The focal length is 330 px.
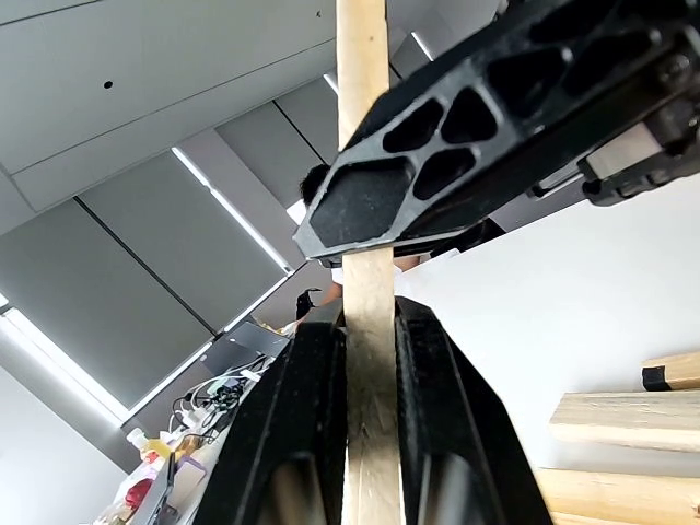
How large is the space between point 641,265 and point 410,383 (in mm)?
414

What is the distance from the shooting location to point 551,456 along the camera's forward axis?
0.852ft

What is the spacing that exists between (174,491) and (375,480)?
93.0 centimetres

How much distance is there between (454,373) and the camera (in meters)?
0.061

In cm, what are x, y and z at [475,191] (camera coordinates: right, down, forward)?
(2.2, -1.8, 6.5)

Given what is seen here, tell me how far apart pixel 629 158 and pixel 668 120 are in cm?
1.6

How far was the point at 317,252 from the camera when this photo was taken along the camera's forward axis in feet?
0.280

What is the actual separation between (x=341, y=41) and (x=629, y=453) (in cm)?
29.0

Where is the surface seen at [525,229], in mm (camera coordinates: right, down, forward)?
(315, -105, 638)

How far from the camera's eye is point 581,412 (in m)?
0.248

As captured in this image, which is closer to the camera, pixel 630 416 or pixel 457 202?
pixel 457 202

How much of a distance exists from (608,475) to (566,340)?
167mm

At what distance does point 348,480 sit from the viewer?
8.0 cm

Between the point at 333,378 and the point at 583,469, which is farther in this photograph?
the point at 583,469

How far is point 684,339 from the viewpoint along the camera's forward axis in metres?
0.257

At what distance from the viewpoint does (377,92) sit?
74mm

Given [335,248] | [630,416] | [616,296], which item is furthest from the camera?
[616,296]

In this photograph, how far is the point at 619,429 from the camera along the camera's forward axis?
225 mm

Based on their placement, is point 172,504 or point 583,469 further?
point 172,504

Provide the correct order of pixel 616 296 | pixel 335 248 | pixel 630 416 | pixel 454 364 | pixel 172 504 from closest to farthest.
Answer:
pixel 454 364 < pixel 335 248 < pixel 630 416 < pixel 616 296 < pixel 172 504

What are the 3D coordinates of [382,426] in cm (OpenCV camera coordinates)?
(0.5, 3.4, 7.9)

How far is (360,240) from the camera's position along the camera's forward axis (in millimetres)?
79

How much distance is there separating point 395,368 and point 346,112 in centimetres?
6.0
